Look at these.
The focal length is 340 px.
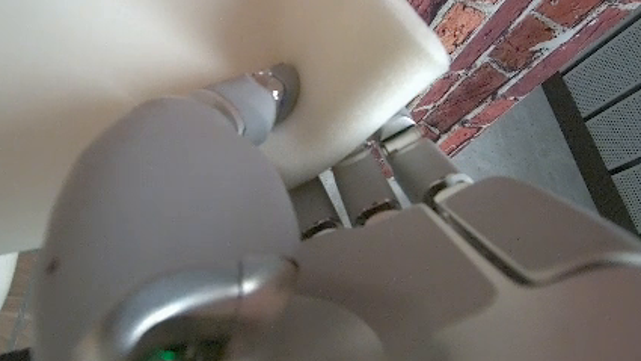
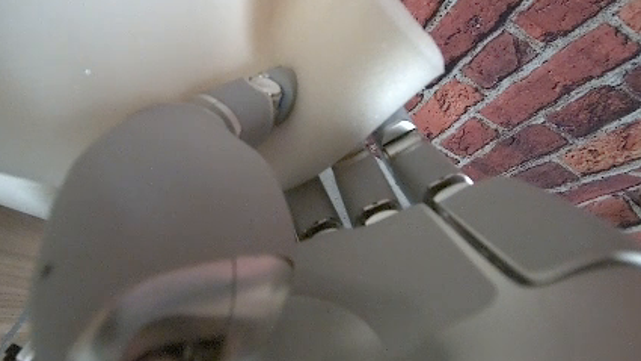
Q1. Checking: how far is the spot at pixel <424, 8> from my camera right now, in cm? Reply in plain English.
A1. The spot at pixel <424, 8> lies at roughly 45.3 centimetres from the camera.

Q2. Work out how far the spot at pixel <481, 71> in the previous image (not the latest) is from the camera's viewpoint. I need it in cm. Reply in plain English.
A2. The range from the camera to the spot at pixel <481, 71> in the previous image (not the latest) is 58.8 centimetres.

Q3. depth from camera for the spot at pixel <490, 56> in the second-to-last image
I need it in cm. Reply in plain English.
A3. Relative to the camera, the spot at pixel <490, 56> in the second-to-last image sits at a depth of 56.2 centimetres.

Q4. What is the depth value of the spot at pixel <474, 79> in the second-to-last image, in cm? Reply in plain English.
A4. The picture puts the spot at pixel <474, 79> in the second-to-last image at a depth of 60.2 centimetres.

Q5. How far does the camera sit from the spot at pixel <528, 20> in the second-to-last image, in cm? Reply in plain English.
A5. The distance between the camera and the spot at pixel <528, 20> in the second-to-last image comes out to 50.8 centimetres.

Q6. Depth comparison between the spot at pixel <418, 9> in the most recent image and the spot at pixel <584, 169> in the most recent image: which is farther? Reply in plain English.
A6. For the spot at pixel <418, 9> in the most recent image versus the spot at pixel <584, 169> in the most recent image, the deeper object is the spot at pixel <584, 169> in the most recent image.

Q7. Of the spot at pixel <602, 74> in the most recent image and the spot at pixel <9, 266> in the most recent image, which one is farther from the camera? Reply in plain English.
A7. Of the spot at pixel <9, 266> in the most recent image and the spot at pixel <602, 74> in the most recent image, the more remote from the camera is the spot at pixel <602, 74> in the most recent image.

